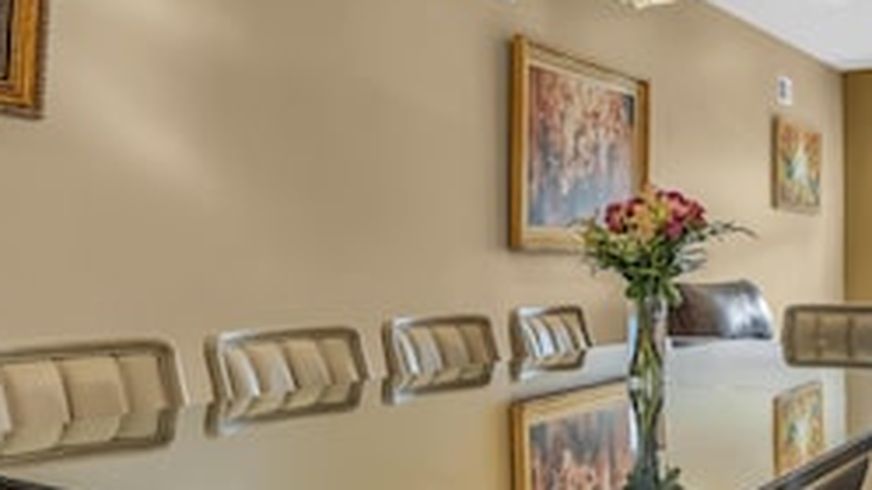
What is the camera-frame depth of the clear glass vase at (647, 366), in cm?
255.9
